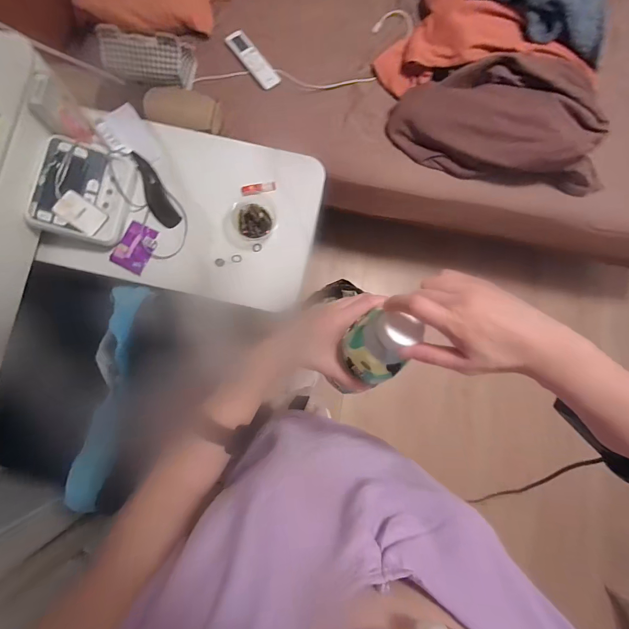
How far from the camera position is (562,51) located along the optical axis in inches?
32.27

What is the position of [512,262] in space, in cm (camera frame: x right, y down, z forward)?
(81.0, -21.4, 148.3)

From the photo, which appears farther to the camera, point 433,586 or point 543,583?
point 543,583

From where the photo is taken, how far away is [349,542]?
231 millimetres

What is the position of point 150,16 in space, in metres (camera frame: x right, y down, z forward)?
(-0.426, -0.769, 0.889)

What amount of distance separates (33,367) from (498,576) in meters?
1.451

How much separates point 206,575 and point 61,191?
2.699 feet

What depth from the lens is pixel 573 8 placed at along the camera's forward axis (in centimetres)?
79.6

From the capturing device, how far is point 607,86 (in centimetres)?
124.8

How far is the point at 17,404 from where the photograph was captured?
3.718 feet

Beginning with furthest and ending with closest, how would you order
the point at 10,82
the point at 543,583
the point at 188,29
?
1. the point at 543,583
2. the point at 188,29
3. the point at 10,82

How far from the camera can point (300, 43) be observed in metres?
0.963

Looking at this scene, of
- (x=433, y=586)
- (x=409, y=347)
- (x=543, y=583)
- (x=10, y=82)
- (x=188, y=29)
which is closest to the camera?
(x=433, y=586)

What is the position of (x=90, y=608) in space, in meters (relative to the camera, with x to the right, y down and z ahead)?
(-0.132, 0.172, 0.197)

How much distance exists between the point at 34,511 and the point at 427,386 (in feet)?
4.608

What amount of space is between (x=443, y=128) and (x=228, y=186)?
0.557m

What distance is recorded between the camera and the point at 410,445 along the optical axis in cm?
128.3

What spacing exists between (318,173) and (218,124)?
0.954ft

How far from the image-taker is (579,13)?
79.6 centimetres

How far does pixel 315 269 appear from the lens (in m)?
1.392

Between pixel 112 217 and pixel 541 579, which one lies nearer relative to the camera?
pixel 112 217

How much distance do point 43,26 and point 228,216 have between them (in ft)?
2.012

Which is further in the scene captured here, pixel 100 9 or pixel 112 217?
pixel 100 9
